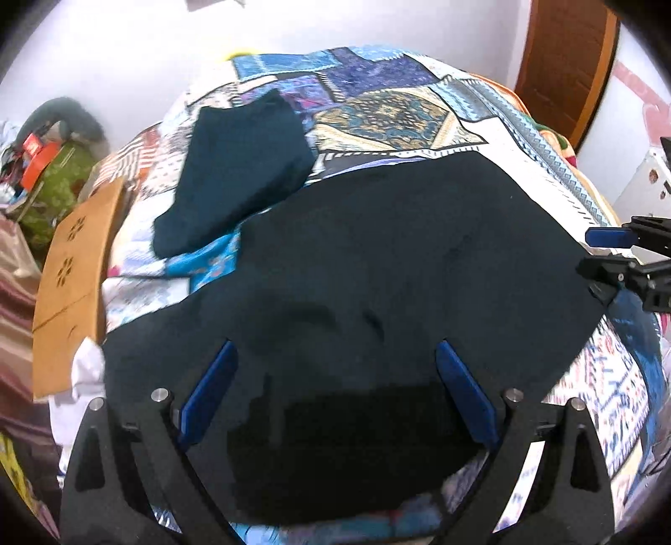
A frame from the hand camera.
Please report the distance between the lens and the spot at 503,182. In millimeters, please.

185 mm.

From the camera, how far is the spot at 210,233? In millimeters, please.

280 mm.

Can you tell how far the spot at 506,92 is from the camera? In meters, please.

0.344 m.

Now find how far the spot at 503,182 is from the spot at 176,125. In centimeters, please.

59.9 cm.

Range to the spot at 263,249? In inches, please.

7.5 in.

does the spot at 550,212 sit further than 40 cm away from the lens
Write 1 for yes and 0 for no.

0

